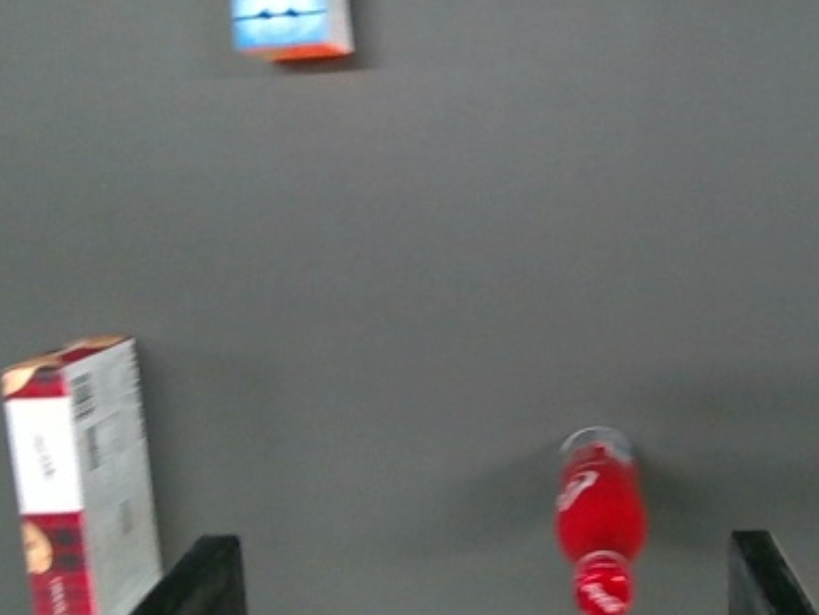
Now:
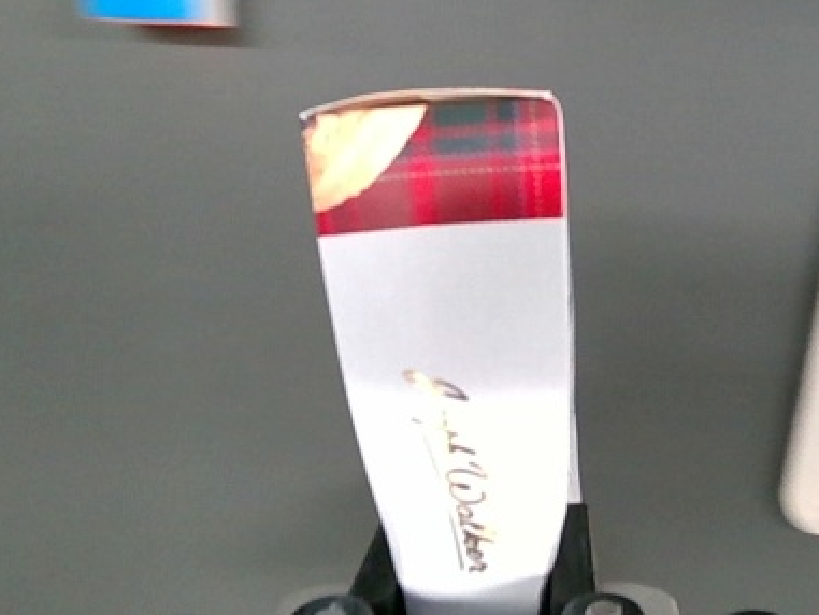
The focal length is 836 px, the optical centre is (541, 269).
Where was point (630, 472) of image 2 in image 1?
[753, 446]
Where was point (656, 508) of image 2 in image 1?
[783, 483]
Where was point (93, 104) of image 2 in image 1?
[246, 133]
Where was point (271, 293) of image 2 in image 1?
[401, 289]
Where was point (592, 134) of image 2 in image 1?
[682, 115]
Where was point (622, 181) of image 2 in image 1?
[715, 157]
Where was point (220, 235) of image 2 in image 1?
[354, 239]
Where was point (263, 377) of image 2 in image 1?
[398, 368]
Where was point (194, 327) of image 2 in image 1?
[336, 325]
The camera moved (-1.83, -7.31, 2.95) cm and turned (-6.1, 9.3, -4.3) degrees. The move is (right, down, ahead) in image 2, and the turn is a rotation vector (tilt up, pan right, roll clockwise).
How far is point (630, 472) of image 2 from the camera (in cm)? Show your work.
Same point in image 1: (753, 446)
Lens distortion: small
Without the rotation = (753, 446) rotated by (6.1, -9.3, 4.3) degrees = (601, 361)
Disparity in y = 361 - 472 = -111 px
Pixels from centre = 361 - 269 = 92 px
Depth = (focal length * move down - pixels from centre * move ahead) / disparity = (836 * (-7.31) - 92 * 2.95) / (-111) = (-6111.16 - 271.4) / (-111) = -6382.56 / (-111) = 57.5 cm
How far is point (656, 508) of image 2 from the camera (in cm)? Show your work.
Same point in image 1: (783, 483)
Lens distortion: small
Without the rotation = (783, 483) rotated by (6.1, -9.3, 4.3) degrees = (625, 397)
Disparity in y = 397 - 508 = -111 px
Pixels from centre = 397 - 269 = 128 px
Depth = (focal length * move down - pixels from centre * move ahead) / disparity = (836 * (-7.31) - 128 * 2.95) / (-111) = (-6111.16 - 377.6) / (-111) = -6488.76 / (-111) = 58.5 cm
